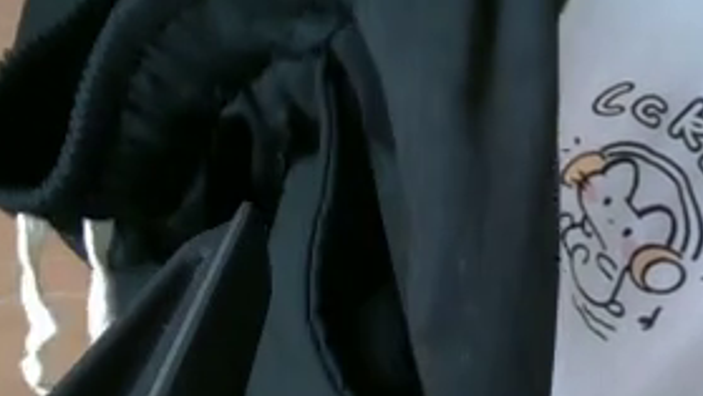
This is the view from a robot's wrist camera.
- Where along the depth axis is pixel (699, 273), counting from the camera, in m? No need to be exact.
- Roughly 0.66 metres from the viewpoint.
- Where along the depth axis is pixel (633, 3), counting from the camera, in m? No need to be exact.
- Roughly 0.57 metres from the viewpoint.
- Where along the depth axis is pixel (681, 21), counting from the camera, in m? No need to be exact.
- Roughly 0.57 metres from the viewpoint.
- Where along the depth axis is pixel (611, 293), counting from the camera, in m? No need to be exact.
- Roughly 0.73 metres from the viewpoint.
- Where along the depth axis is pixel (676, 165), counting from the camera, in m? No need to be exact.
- Roughly 0.63 metres from the viewpoint.
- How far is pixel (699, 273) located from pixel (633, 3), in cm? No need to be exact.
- I'd say 24 centimetres.
